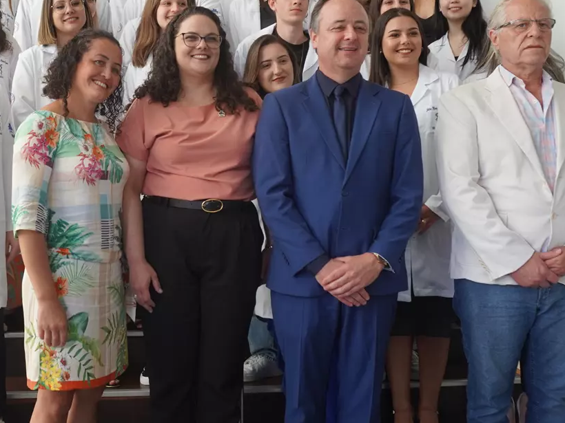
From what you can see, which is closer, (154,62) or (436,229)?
(154,62)

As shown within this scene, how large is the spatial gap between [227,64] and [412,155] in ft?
2.23

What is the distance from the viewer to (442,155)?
2580 millimetres

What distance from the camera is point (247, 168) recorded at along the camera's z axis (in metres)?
2.36

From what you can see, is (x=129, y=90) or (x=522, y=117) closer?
(x=522, y=117)

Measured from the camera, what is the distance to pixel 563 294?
2524 mm

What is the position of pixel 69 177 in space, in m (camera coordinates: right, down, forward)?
(-0.63, -0.10, 2.06)

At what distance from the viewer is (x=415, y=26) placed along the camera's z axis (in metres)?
3.03

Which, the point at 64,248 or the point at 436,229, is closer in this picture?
the point at 64,248

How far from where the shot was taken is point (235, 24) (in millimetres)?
4260

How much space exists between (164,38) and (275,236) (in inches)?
29.8

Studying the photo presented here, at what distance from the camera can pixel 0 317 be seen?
255cm

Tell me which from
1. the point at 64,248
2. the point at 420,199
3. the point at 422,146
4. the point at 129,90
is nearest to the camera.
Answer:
the point at 64,248

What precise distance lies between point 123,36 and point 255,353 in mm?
2051

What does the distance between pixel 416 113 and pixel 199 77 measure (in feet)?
3.44

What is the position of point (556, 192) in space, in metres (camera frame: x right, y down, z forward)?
(0.91, -0.07, 2.53)

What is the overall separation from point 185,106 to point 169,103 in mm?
56

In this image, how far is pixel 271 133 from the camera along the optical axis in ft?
7.55

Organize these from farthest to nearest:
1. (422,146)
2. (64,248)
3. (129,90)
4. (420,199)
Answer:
(129,90)
(422,146)
(420,199)
(64,248)

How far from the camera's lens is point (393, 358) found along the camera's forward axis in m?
2.93

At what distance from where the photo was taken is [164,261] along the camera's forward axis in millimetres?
2252

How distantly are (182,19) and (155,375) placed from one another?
1.17m

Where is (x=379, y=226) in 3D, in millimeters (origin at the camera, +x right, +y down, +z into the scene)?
(312, 47, 2399)
